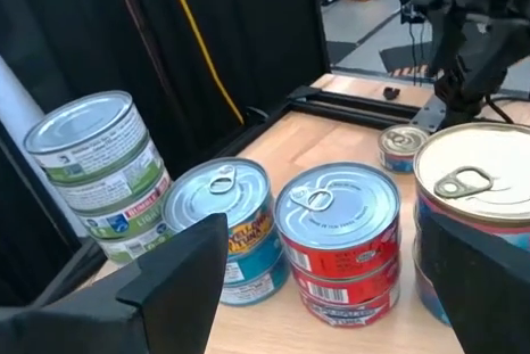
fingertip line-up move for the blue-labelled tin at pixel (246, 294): 1.7 in to the left and 5.7 in down.
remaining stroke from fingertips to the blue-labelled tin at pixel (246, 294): 6.0 in.
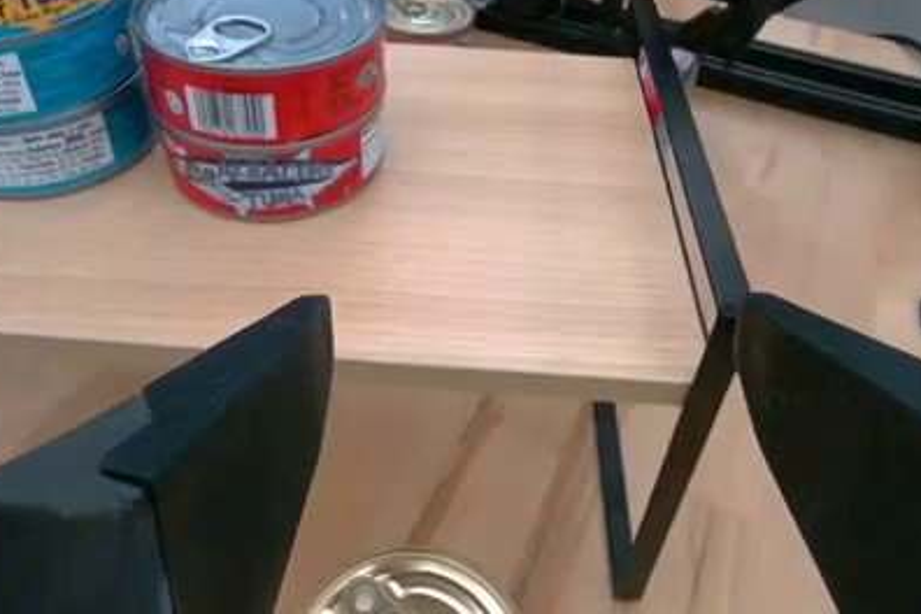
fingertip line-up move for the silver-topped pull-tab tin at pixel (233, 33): 3.3 in to the left and 0.9 in up.
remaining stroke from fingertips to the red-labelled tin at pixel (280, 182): 5.9 in.
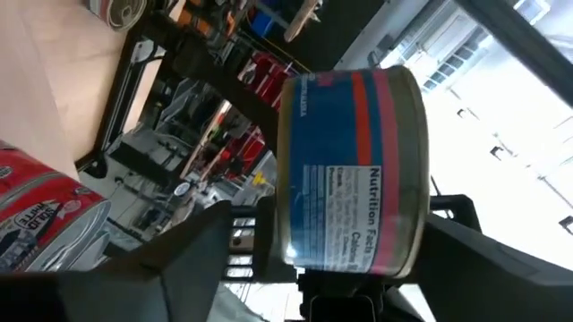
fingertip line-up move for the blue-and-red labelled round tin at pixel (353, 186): 0.3 in to the right and 0.8 in up.
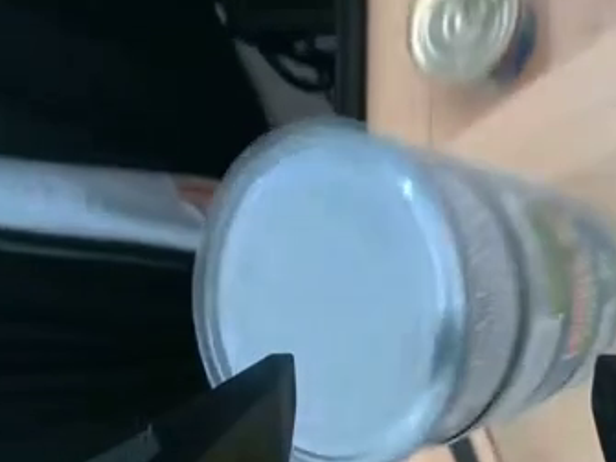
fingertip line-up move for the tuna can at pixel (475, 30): 1.9 in to the right and 3.2 in up.
